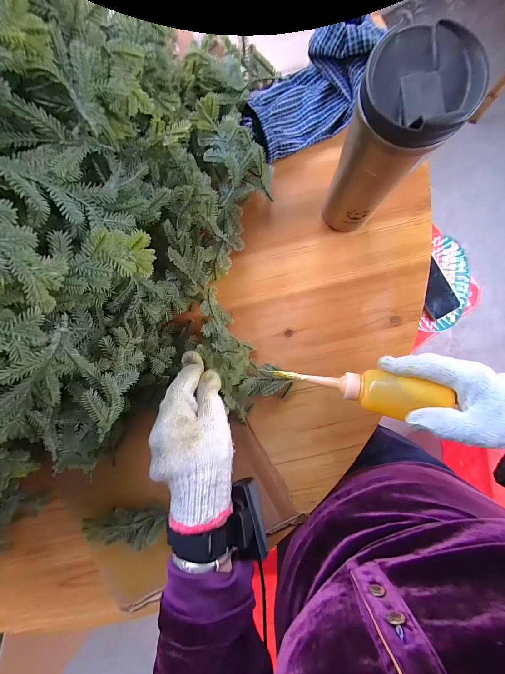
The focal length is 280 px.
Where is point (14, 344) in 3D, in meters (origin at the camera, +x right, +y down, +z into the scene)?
(-0.167, 0.006, 0.195)

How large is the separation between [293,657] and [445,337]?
1246 mm

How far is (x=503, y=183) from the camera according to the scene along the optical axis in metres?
1.181

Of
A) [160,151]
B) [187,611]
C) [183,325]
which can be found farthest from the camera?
[183,325]

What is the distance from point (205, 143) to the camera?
33.2cm

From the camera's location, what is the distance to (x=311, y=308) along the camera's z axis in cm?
38.2

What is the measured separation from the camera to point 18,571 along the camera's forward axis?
39.3 centimetres

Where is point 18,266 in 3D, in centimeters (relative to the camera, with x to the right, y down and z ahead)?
(-16.2, -4.9, 19.3)

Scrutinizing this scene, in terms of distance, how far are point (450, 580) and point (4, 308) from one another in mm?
386

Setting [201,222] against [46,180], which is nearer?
[46,180]

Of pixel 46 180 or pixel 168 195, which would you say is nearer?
pixel 46 180

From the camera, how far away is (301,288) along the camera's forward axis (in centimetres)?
38.4

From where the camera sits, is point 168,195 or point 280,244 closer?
point 168,195

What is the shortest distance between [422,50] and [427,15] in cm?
172.7

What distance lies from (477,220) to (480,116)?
1.347 feet

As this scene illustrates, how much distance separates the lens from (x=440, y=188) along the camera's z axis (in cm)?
124.9

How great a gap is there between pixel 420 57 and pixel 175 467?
1.223ft

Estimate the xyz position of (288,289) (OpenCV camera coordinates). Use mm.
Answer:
(49, -65, 385)

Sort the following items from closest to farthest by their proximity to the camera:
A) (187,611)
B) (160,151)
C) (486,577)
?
(486,577)
(187,611)
(160,151)

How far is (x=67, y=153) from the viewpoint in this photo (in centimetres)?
21.4

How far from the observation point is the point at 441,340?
1166 millimetres

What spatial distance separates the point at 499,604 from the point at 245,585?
19.3cm

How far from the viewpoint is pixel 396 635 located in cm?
18.0
